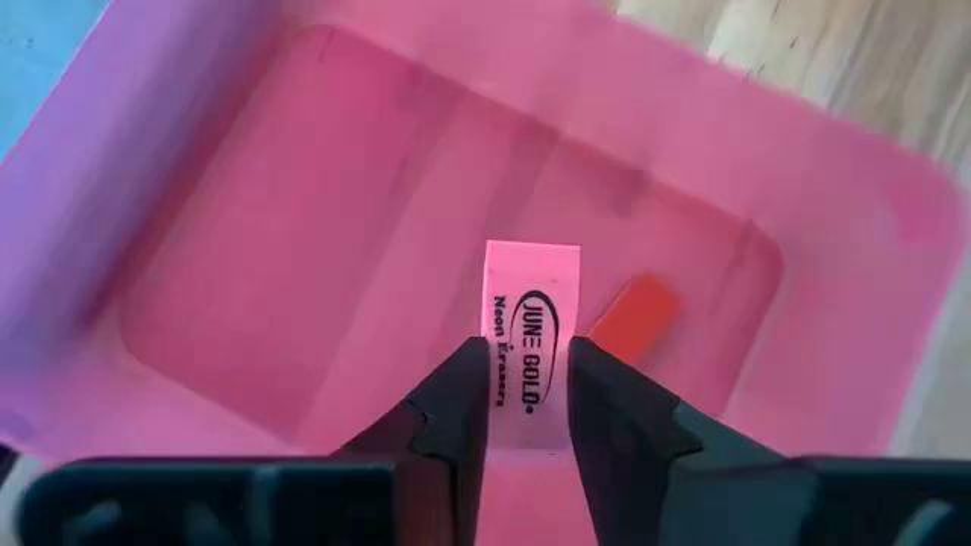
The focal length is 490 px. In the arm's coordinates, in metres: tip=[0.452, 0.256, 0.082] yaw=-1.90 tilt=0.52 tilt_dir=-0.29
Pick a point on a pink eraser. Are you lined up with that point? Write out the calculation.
Pink eraser: pixel (533, 328)
Where the gripper would land: (534, 363)
Error right in the picture ≈ -0.001 m
Error up in the picture ≈ 0.007 m
Picture right, in the arm's axes = (cos(yaw), sin(yaw)) = (cos(-1.90), sin(-1.90)) = (-0.323, -0.946)
Picture up, in the arm's axes = (-sin(yaw), cos(yaw)) = (0.946, -0.323)
Move = error right × picture right + error up × picture up = -0.001 × (-0.323, -0.946) + 0.007 × (0.946, -0.323) = (0.007, -0.001) m
Goal = tip + move = (0.452, 0.256) + (0.007, -0.001) = (0.459, 0.255) m
Distance to move = √(0.007² + (-0.001)²) = 0.007 m
Lined up (within 0.02 m)? 0.007 < 0.02, so yes
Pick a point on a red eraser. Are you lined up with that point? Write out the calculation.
Red eraser: pixel (637, 316)
Where the gripper would land: (534, 363)
Error right in the picture ≈ 0.045 m
Error up in the picture ≈ 0.017 m
Picture right, in the arm's axes = (cos(yaw), sin(yaw)) = (cos(-1.90), sin(-1.90)) = (-0.323, -0.946)
Picture up, in the arm's axes = (-sin(yaw), cos(yaw)) = (0.946, -0.323)
Move = error right × picture right + error up × picture up = 0.045 × (-0.323, -0.946) + 0.017 × (0.946, -0.323) = (0.002, -0.048) m
Goal = tip + move = (0.452, 0.256) + (0.002, -0.048) = (0.454, 0.208) m
Distance to move = √(0.002² + (-0.048)²) = 0.048 m
Lined up (within 0.02 m)? 0.048 ≥ 0.02, so no
